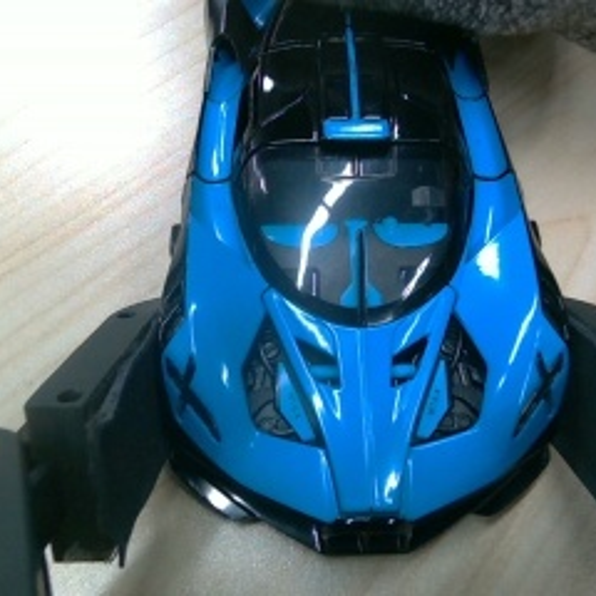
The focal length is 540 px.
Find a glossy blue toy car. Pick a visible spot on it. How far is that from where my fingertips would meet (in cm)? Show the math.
Where the fingertips would meet: at (351, 334), depth ≈ 11.4 cm
Glossy blue toy car: at (361, 326), depth ≈ 7.7 cm
Forward = object depth − fingertip depth = 7.7 − 11.4 = -3.7 cm
Right of the fingertips ≈ -0.2 cm
Down from the fingertips ≈ -0.3 cm
Distance = √(forward² + right² + down²) = √((-3.7)² + (-0.2)² + (-0.3)²) = 3.7 cm
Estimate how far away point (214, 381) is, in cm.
7.7
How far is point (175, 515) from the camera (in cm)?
9.6
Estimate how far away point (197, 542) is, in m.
0.094
